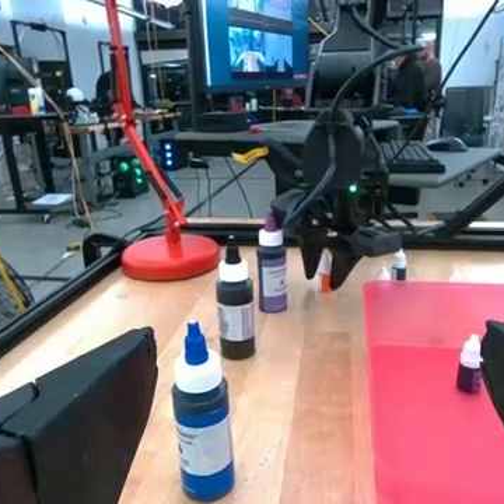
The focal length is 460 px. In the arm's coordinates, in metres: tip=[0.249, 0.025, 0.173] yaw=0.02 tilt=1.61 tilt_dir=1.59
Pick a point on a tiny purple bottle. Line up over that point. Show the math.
Tiny purple bottle: pixel (469, 366)
Where the gripper would land: below the picture
Error right in the picture ≈ 0.151 m
Error up in the picture ≈ 0.239 m
Picture right, in the arm's axes = (cos(yaw), sin(yaw)) = (cos(0.02), sin(0.02)) = (1.000, 0.020)
Picture up, in the arm's axes = (-sin(yaw), cos(yaw)) = (-0.020, 1.000)
Move = error right × picture right + error up × picture up = 0.151 × (1.000, 0.020) + 0.239 × (-0.020, 1.000) = (0.146, 0.242) m
Target = tip + move = (0.249, 0.025) + (0.146, 0.242) = (0.395, 0.267) m
Distance to move = √(0.146² + 0.242²) = 0.283 m
Already lined up (within 0.02 m)? 0.283 ≥ 0.02, so no
